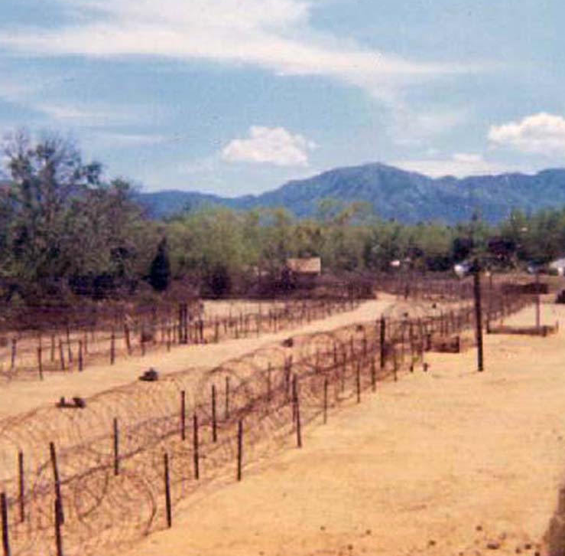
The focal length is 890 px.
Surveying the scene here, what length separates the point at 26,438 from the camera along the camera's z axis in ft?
71.9

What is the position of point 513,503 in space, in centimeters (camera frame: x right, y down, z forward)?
(424, 413, 1624)

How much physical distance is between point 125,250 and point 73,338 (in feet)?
82.8

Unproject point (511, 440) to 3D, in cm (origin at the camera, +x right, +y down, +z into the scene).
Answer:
(558, 396, 2164)

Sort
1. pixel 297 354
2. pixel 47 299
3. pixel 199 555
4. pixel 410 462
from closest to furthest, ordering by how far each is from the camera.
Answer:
pixel 199 555 → pixel 410 462 → pixel 297 354 → pixel 47 299

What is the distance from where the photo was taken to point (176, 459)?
19.5 metres

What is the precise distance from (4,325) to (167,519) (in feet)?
132

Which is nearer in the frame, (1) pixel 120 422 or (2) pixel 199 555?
(2) pixel 199 555

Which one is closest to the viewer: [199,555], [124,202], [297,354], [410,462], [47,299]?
[199,555]

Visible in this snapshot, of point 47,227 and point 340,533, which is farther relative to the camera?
point 47,227

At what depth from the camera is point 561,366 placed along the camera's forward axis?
3471 centimetres

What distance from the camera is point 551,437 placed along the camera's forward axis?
857 inches

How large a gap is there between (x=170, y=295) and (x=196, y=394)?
52392 mm

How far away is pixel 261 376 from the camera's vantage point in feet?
94.3

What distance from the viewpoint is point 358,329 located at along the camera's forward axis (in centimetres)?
4894

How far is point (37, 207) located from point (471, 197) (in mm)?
35137

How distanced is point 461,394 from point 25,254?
4279 cm

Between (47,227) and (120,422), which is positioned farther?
(47,227)

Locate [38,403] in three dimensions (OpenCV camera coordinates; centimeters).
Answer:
(-756, 387, 2730)

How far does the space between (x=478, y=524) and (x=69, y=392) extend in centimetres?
1788

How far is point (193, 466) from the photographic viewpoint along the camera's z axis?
1908 cm

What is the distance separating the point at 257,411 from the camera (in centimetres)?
2437

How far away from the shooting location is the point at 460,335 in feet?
155
